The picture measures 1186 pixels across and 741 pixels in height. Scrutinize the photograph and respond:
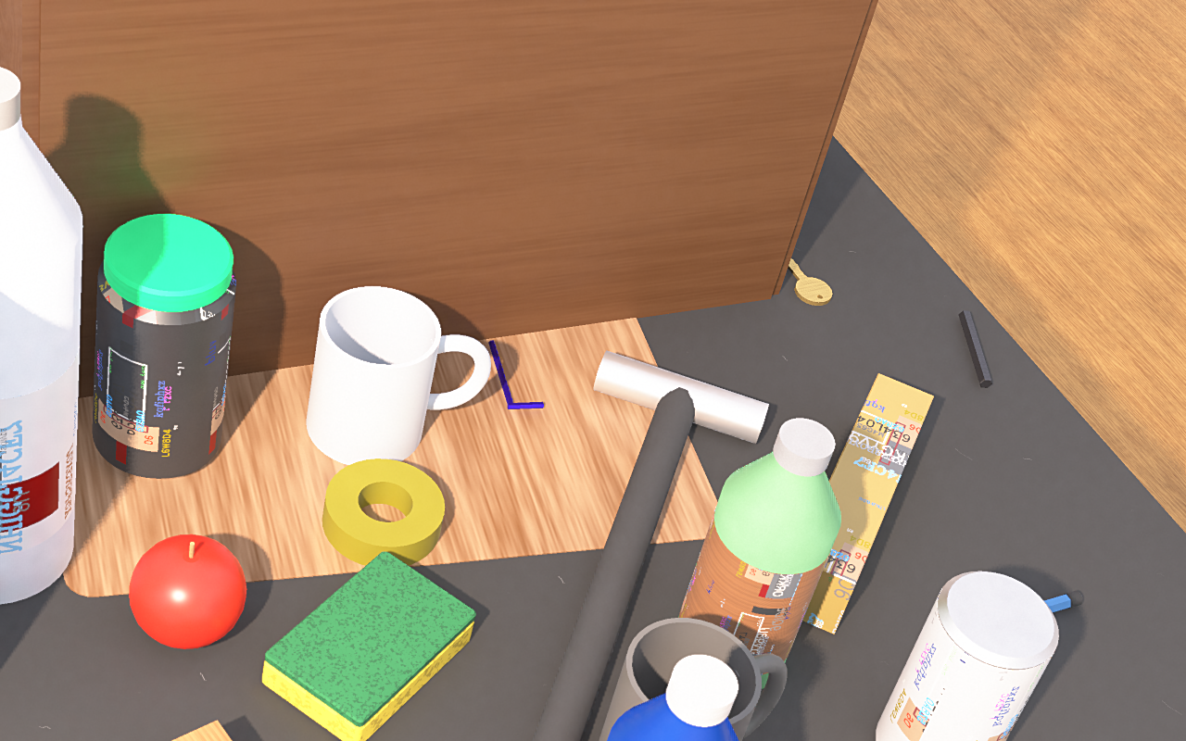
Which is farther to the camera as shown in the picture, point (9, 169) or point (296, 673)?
point (296, 673)

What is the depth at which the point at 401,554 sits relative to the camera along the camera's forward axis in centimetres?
114.1

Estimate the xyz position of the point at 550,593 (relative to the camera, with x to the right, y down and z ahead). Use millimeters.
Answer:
(-24, 129, 1159)

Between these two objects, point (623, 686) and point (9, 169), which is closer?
point (9, 169)

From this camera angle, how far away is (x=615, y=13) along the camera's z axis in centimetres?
115.7

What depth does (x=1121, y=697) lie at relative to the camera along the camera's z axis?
1.185 meters

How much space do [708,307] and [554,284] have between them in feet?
0.431

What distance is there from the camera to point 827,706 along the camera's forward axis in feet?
3.730

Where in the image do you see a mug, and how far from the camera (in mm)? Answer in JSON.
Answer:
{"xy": [378, 395], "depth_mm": 1161}

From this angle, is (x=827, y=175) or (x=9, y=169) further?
(x=827, y=175)

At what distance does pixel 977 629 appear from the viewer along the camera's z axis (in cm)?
103.4

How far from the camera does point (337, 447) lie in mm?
1194

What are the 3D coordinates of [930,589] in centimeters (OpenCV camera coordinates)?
(20.7, 13.4, 122.0)

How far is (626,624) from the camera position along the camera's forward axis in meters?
1.152

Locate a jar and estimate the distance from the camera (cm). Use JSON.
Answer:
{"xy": [162, 345], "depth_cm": 108.5}

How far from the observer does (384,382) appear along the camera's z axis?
115.4cm

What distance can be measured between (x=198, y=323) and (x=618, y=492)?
0.290m

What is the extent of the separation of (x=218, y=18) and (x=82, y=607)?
32.7 cm

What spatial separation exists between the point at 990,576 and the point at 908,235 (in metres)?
0.469
